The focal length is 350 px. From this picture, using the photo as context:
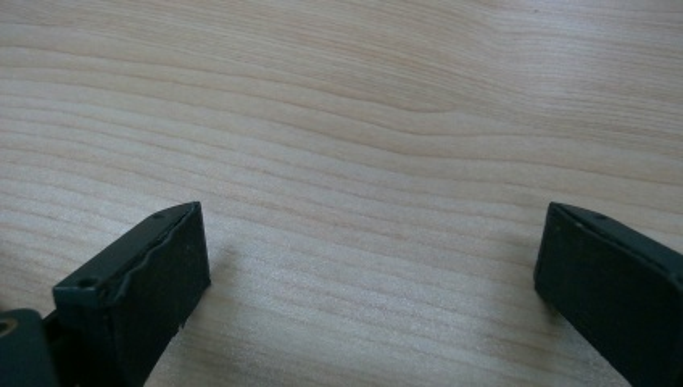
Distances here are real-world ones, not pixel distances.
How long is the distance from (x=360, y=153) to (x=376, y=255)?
0.034 m

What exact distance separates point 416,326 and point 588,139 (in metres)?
0.087

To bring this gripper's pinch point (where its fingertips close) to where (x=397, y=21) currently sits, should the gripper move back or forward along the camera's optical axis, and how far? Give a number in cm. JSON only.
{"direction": "forward", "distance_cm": 3.1}

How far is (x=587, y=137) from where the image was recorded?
0.385ft

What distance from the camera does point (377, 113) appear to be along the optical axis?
0.122 m

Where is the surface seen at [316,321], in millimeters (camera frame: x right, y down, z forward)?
(-6, 33, 91)

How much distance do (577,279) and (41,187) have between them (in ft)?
0.490

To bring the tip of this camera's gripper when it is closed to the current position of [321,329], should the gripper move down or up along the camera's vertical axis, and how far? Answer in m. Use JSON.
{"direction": "down", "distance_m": 0.029}

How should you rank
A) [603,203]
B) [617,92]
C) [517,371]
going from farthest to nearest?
[617,92], [603,203], [517,371]

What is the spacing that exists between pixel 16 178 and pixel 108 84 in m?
0.043

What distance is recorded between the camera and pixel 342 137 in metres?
0.117

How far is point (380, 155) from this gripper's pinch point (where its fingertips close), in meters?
0.019

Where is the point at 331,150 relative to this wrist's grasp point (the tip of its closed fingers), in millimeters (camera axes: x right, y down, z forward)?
(-12, -20, 2)

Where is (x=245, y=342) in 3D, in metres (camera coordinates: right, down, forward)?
(-0.024, 0.038, 0.088)

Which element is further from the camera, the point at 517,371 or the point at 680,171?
the point at 680,171

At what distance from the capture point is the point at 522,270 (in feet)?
0.318

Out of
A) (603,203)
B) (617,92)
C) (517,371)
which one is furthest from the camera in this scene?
(617,92)

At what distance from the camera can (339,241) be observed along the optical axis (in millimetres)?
101

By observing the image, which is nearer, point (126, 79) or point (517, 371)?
point (517, 371)

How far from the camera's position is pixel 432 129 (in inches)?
4.67

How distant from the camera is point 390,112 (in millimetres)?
122

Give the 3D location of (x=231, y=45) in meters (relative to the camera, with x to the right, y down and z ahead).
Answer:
(-0.043, -0.058, 0.137)

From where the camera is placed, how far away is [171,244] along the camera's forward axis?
6.8 centimetres

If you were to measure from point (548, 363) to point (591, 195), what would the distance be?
53 mm

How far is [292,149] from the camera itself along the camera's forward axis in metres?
0.115

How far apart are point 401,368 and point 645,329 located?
1.95 inches

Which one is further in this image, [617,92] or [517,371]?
[617,92]
